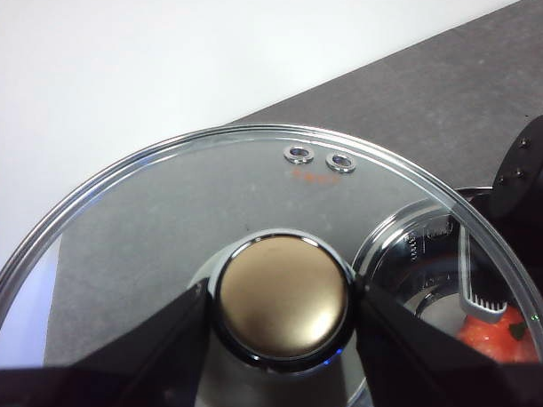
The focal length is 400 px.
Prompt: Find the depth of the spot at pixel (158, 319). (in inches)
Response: 3.9

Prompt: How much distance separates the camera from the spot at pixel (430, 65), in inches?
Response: 30.7

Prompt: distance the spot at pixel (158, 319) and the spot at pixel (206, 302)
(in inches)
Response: 0.7

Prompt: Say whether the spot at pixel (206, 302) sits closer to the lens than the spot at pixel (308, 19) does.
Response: Yes

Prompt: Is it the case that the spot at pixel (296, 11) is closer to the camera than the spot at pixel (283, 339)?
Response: No

